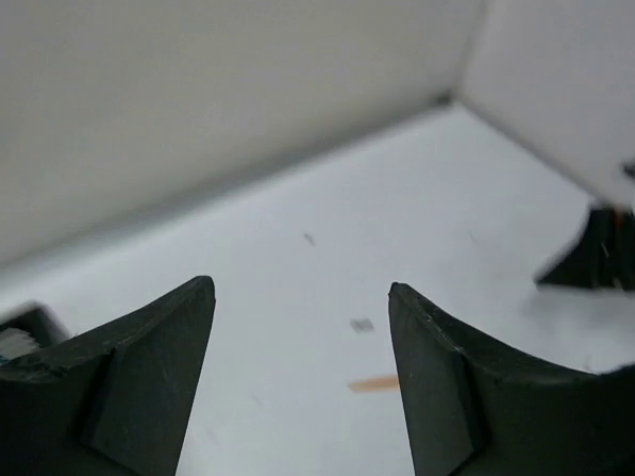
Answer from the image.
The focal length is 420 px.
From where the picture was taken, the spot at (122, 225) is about 0.67 metres away.
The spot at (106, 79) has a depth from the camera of 0.50 metres.
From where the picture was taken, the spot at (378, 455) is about 0.48 metres away.
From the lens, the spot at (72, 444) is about 0.07 metres away.
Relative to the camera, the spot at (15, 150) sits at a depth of 0.50 metres.
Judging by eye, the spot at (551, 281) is 0.51 metres from the camera.
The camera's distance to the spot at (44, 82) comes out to 0.47 metres.
